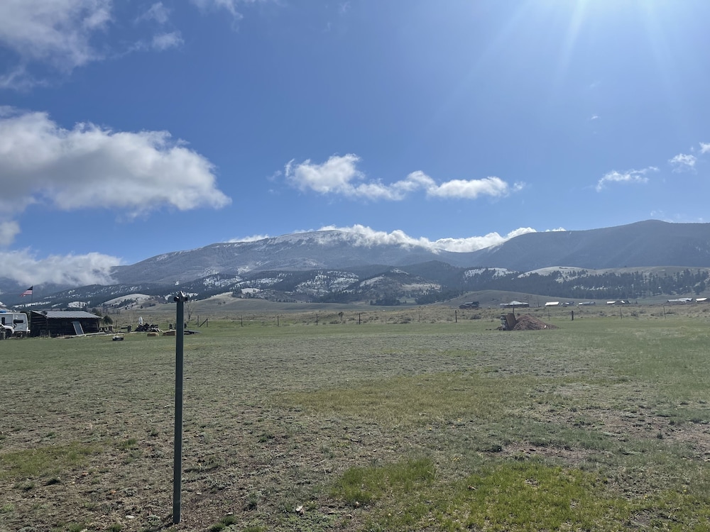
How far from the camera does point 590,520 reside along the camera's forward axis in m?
5.70

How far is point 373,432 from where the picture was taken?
1010 cm

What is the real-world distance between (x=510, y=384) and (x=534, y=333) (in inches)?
1197

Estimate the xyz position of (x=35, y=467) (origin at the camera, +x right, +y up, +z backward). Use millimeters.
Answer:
(-6238, -3926, -8398)

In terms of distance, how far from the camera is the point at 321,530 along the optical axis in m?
5.83

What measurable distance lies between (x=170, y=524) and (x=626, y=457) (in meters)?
7.88

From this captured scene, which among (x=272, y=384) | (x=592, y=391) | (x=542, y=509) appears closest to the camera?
(x=542, y=509)

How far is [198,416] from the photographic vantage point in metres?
12.0

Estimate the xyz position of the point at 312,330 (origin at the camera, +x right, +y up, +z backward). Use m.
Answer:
(-5.33, -8.19, -54.28)

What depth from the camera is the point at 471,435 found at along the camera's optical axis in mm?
9562

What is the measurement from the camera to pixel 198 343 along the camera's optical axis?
37.2 metres

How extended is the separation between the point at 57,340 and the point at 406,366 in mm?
44642

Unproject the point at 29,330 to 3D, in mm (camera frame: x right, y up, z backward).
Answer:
(-44554, -8891, -58938)

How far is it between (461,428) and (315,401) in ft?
16.5

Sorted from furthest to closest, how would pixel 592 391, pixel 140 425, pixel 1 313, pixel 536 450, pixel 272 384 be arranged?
pixel 1 313 → pixel 272 384 → pixel 592 391 → pixel 140 425 → pixel 536 450

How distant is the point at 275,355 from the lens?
27391 millimetres

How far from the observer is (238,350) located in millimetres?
30984

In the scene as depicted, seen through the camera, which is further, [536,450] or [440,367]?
[440,367]

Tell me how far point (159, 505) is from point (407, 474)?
401cm

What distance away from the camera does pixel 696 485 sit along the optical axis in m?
6.62

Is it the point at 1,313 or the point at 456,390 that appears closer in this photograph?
the point at 456,390

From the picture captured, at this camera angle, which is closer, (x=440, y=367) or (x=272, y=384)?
(x=272, y=384)

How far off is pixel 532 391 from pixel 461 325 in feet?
150
